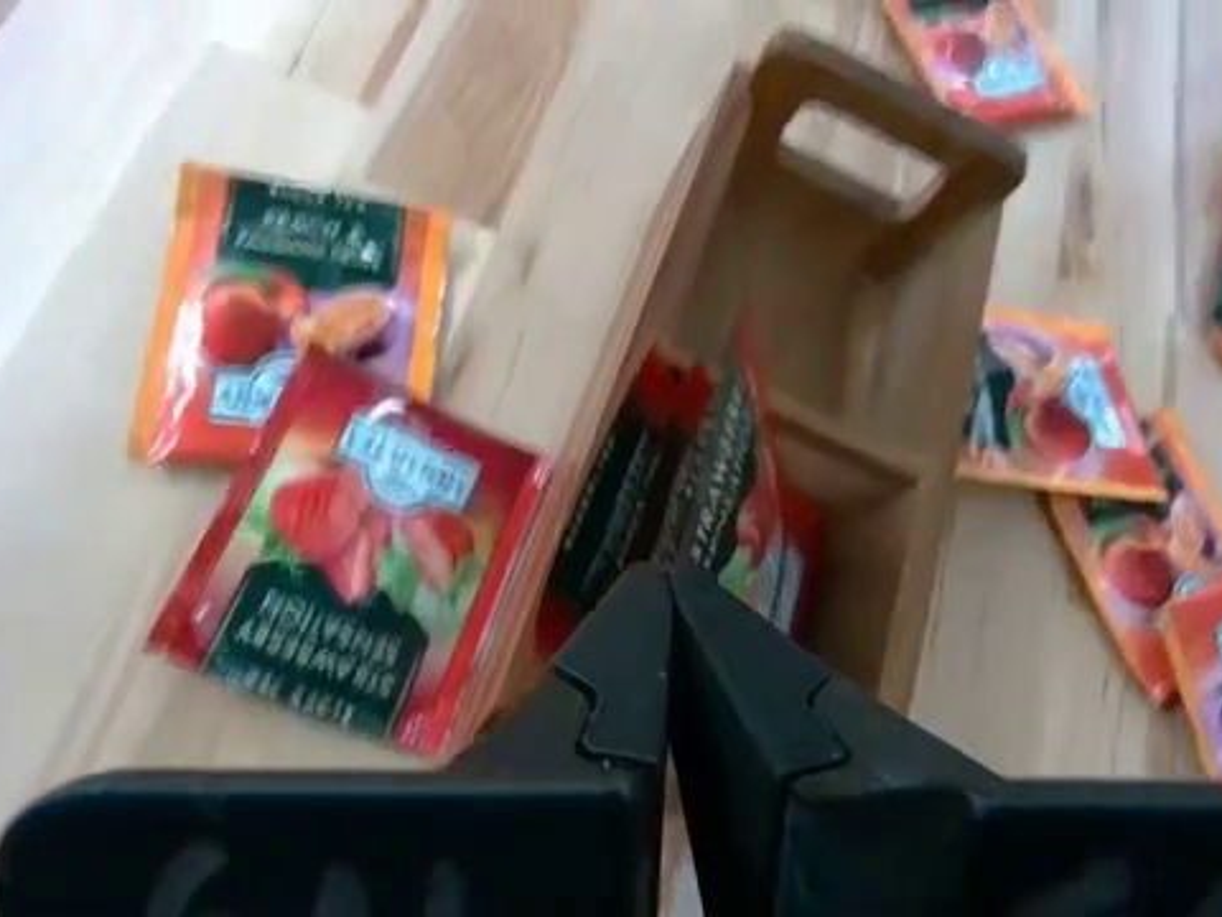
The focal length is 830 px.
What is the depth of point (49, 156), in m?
0.20
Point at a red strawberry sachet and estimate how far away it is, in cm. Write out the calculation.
Location: (332, 607)
Opposite edges: (298, 708), (419, 406)
Size in pixels = √((419 - 298)² + (708 - 406)²) = 325 px
True size ≈ 7.3 cm
Distance from the camera = focal length × true size / size in pixels = 830 × 7.3 / 325 = 18.6 cm
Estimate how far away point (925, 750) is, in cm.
6.2
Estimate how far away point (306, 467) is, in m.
0.19
